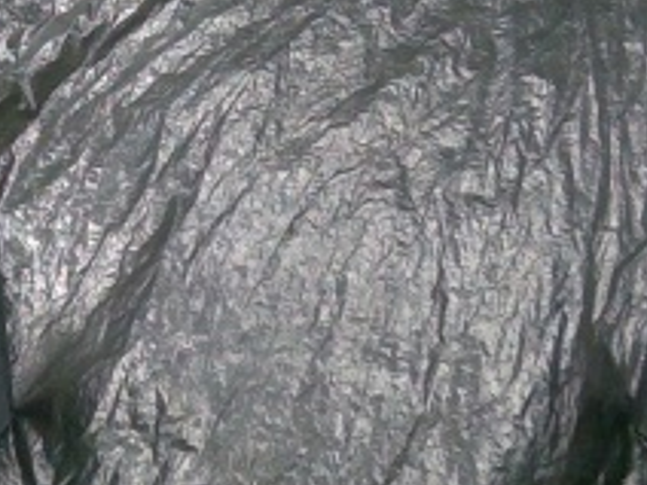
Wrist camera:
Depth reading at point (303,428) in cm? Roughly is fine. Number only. 12
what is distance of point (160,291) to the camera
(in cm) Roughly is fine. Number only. 12
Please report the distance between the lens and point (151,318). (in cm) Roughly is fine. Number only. 12
